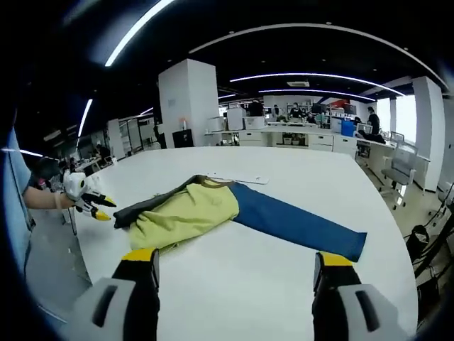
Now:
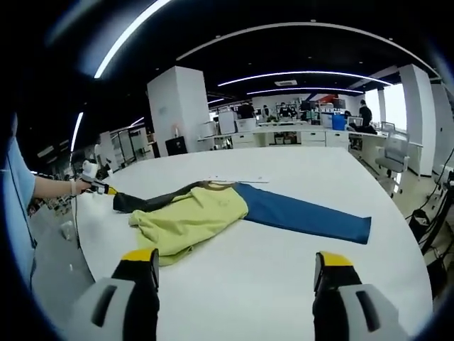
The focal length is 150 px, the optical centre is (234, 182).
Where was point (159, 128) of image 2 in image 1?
[168, 120]
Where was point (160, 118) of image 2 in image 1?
[169, 110]
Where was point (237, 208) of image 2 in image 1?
[229, 208]
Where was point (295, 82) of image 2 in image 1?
[307, 84]
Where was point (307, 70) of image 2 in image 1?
[320, 73]
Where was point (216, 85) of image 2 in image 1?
[228, 81]
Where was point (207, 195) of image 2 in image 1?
[202, 192]
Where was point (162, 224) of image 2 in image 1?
[154, 218]
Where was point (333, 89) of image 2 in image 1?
[345, 94]
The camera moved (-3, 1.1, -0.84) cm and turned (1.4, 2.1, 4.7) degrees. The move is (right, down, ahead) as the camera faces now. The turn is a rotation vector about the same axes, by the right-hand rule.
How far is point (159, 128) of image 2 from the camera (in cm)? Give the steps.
Same point in image 1: (168, 120)
Lens distortion: too large to triangulate
Depth by eye ≈ 286.9 cm
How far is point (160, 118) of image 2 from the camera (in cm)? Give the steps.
Same point in image 1: (169, 110)
Lens distortion: too large to triangulate
Depth by eye ≈ 276.4 cm
